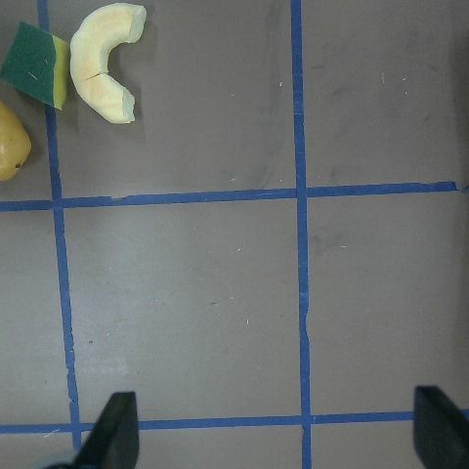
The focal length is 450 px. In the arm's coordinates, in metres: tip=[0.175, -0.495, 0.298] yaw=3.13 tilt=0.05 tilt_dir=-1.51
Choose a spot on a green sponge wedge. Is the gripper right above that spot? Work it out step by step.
Green sponge wedge: at (35, 65)
Going straight down, the gripper lands at: (254, 278)
Gap right in the image ≈ -0.195 m
Gap up in the image ≈ 0.206 m
Image right, in the arm's axes = (cos(yaw), sin(yaw)) = (cos(3.13), sin(3.13)) = (-1.000, 0.012)
Image up, in the arm's axes = (-sin(yaw), cos(yaw)) = (-0.012, -1.000)
Move = gap right * image right + gap up * image up = -0.195 * (-1.000, 0.012) + 0.206 * (-0.012, -1.000) = (0.193, -0.208) m
Target = tip + move = (0.175, -0.495) + (0.193, -0.208) = (0.368, -0.703) m
Distance to move = sqrt(0.193^2 + (-0.208)^2) = 0.284 m
Lined up (within 0.02 m)? 0.284 >= 0.02, so no
